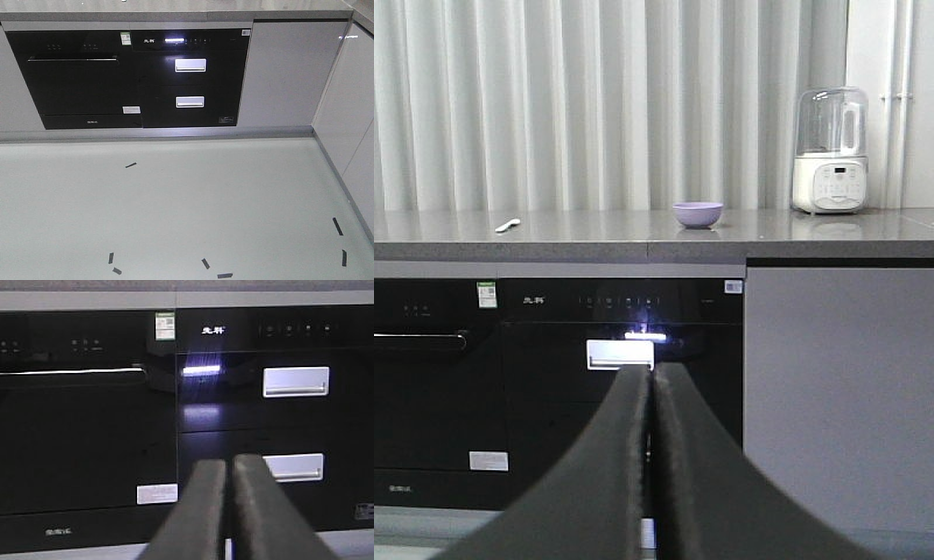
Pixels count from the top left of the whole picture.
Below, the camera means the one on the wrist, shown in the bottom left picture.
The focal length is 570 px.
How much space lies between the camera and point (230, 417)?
54.92 inches

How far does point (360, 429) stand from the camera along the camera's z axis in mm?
1439

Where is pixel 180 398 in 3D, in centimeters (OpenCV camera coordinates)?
(-1.5, -5.2, 136.2)

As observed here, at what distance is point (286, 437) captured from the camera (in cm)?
143.2

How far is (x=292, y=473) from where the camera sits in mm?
1478

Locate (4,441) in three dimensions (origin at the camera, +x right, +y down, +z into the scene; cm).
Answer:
(-41.4, 4.7, 136.8)

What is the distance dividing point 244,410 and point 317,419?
0.188 meters

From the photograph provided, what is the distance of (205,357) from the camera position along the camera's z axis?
4.347 feet

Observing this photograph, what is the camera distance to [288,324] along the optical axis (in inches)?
51.46

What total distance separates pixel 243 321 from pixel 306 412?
0.287 meters

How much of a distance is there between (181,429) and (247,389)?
0.603 ft

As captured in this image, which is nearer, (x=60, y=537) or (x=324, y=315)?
(x=324, y=315)

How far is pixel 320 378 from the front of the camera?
137.1cm

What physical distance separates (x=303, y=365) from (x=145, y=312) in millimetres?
397

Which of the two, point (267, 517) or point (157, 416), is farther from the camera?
point (157, 416)

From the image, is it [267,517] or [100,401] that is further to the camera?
[100,401]

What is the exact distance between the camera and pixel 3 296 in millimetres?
1230
